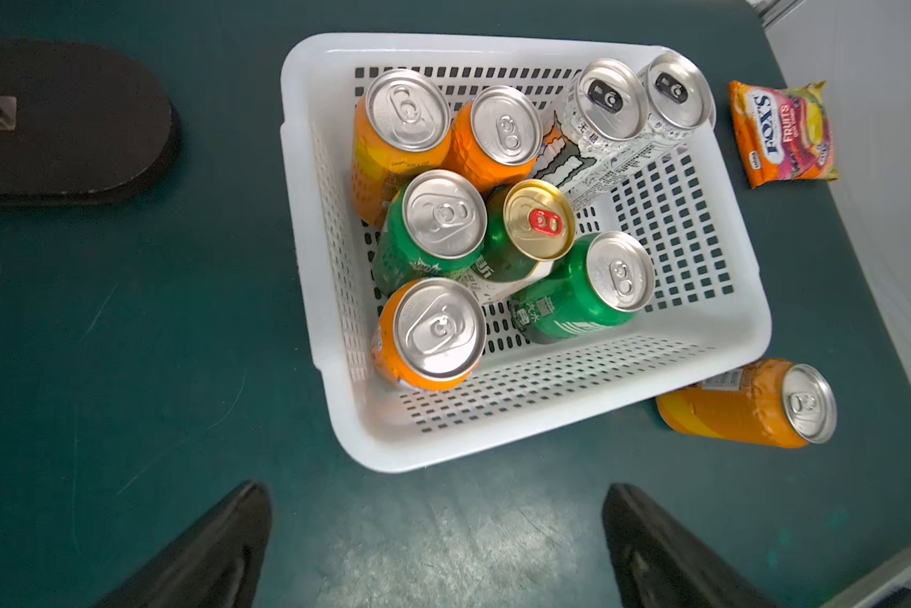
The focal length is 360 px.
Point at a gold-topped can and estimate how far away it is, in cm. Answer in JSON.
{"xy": [529, 229], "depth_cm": 23.1}
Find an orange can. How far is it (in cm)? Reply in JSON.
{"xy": [769, 401], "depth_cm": 26.7}
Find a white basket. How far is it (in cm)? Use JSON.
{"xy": [702, 329], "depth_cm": 31.2}
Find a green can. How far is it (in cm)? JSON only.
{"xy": [600, 284], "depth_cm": 23.6}
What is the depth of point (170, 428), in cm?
25.7
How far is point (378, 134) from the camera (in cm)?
21.3
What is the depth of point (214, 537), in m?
0.08
